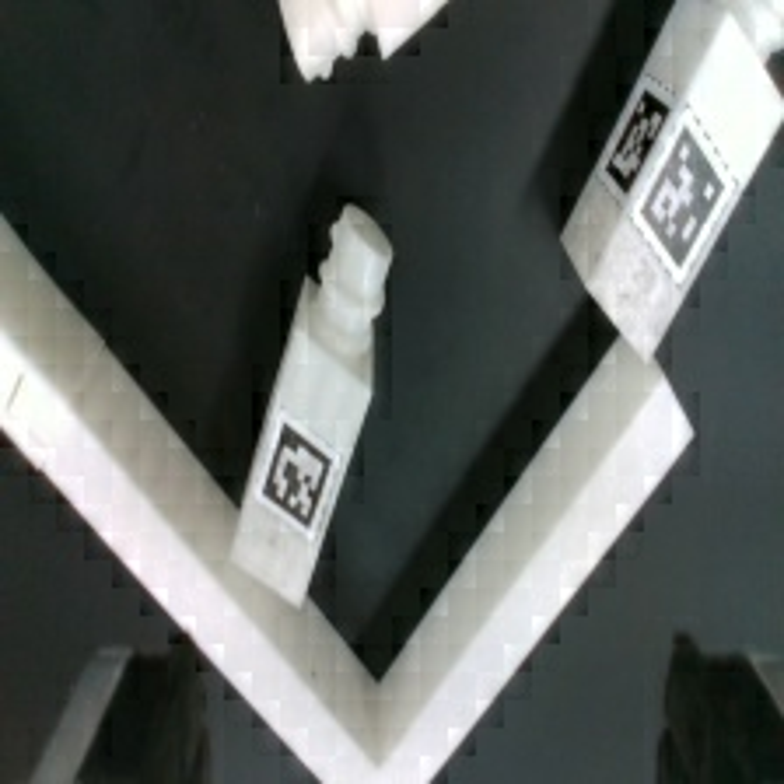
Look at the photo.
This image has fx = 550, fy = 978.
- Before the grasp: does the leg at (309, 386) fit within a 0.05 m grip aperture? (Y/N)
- Y
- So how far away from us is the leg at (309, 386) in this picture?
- 0.195 m.
